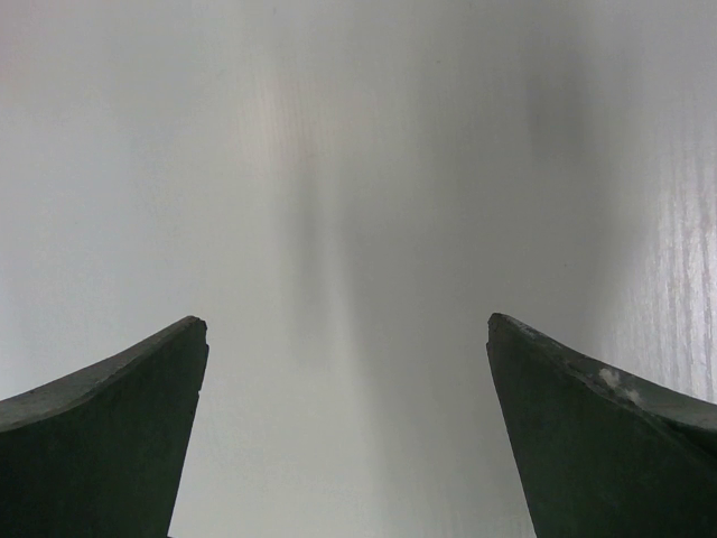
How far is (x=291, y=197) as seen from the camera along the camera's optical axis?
9.73 inches

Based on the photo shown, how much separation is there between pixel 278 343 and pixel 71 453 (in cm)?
19.1

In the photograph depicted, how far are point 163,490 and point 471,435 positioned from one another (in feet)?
0.49

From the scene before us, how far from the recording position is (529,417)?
11.6cm

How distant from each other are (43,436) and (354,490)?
21.6 centimetres

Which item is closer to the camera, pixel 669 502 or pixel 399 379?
pixel 669 502

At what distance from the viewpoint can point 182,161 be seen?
27.8 centimetres

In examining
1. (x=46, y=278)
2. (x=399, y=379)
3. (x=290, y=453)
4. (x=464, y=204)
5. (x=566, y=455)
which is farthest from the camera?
(x=46, y=278)

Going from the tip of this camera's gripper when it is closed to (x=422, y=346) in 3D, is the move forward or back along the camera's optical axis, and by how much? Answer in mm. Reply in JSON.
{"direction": "forward", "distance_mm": 77}

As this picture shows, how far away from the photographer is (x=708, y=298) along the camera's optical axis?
0.17 meters

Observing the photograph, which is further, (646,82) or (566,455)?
(646,82)

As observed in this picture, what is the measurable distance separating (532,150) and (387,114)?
0.215 feet

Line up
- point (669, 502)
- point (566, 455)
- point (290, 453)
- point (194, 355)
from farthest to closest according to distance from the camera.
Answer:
point (290, 453) → point (194, 355) → point (566, 455) → point (669, 502)

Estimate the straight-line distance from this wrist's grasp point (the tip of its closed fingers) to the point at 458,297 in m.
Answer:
0.08

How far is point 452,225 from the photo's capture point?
21.1cm

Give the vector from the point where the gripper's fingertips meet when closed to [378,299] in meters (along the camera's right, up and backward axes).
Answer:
(0.013, 0.003, -0.084)

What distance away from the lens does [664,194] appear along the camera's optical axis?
0.17 metres

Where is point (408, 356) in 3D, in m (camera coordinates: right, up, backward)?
(0.024, -0.042, -0.231)

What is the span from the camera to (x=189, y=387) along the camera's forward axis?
0.431ft

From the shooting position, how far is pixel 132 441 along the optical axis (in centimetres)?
9.6

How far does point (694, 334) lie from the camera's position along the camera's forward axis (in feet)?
0.58

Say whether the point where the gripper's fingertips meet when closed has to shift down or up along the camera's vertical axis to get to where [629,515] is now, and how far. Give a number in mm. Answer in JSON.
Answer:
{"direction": "down", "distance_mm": 21}

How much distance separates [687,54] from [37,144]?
1.269ft

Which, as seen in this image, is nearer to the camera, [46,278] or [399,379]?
[399,379]

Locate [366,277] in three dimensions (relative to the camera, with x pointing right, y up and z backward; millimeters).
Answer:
(4, -4, -234)

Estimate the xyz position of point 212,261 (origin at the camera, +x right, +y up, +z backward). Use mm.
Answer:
(-85, 4, -279)

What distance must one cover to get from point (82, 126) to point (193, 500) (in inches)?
10.30
